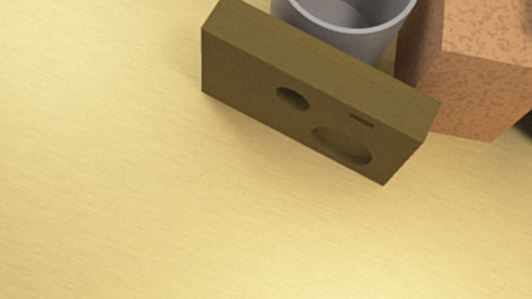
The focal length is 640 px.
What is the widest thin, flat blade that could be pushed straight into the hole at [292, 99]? 0.02 m.
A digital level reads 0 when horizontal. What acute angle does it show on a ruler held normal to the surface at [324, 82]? 90 deg.
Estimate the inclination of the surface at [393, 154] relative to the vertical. 0 deg.
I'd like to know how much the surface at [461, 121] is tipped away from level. 90 deg.
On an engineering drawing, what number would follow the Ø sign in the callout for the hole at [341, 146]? 0.03 m.
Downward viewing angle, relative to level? 70 deg.
